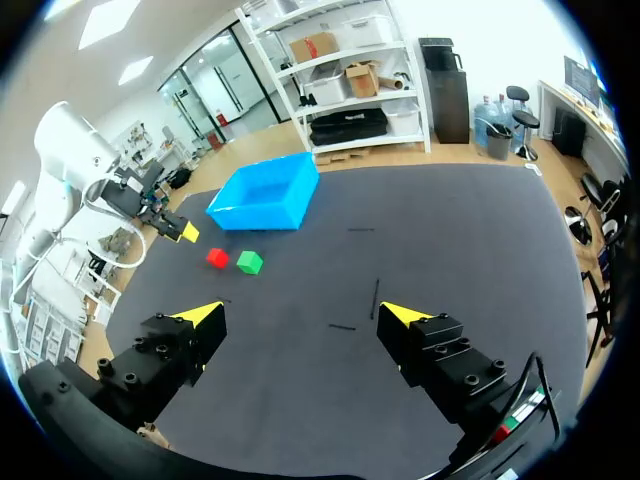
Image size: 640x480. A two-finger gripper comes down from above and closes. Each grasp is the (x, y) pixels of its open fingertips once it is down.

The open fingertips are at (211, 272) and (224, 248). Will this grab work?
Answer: Yes

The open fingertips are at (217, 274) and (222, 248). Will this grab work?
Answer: Yes

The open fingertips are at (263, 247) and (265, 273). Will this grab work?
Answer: No

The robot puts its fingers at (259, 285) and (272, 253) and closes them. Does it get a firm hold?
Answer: No

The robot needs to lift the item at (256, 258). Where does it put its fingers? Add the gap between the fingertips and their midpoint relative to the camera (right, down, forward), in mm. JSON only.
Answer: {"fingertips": [[243, 280], [260, 251]], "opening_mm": 65, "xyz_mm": [-104, 59, 375]}

